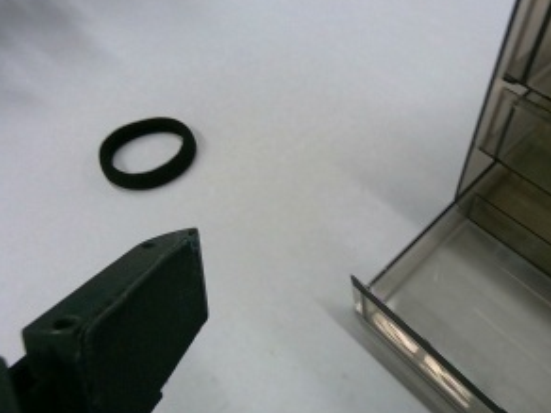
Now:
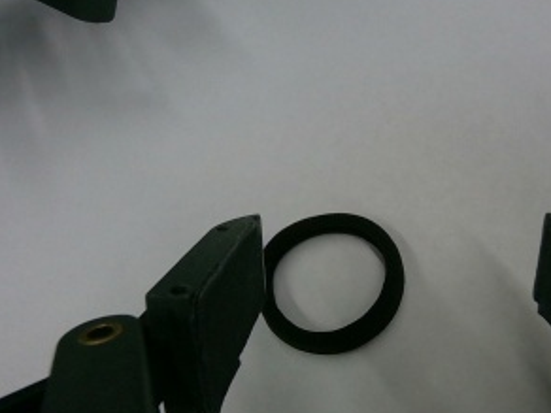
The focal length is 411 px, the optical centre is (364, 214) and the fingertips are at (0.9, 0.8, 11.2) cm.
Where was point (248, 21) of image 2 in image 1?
[100, 18]
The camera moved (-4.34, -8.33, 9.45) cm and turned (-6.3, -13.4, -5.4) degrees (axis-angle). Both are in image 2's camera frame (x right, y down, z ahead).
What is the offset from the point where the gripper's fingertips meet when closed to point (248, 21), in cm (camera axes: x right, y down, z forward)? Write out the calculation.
Same point in image 1: (100, 18)
Lens distortion: small
Corrected for the turn = (100, 18) rotated by (6.3, 13.4, 5.4) degrees = (229, -34)
Shift in y = -34 − 21 = -55 px
Pixels from centre = -34 − 214 = -248 px
Depth = (focal length × move down − pixels from centre × move ahead) ÷ shift = (411 × (-8.33) − (-248) × 9.45) ÷ (-55) = (-3423.63 − (-2343.6)) ÷ (-55) = -1080.03 ÷ (-55) = 19.6 cm
Right of the camera = (x − centre x) × depth ÷ focal length = (248 − 364) × 19.6 ÷ 411 = -5.5 cm
Down from the camera = (y − centre y) × depth ÷ focal length = (21 − 214) × 19.6 ÷ 411 = -9.2 cm
Offset = (right, down, depth) − fingertips = (-5.5, -9.2, 19.6) − (0.9, 0.8, 11.2) = (-6.4, -10.0, 8.4) cm
If I closed now, would that point be between the fingertips? no
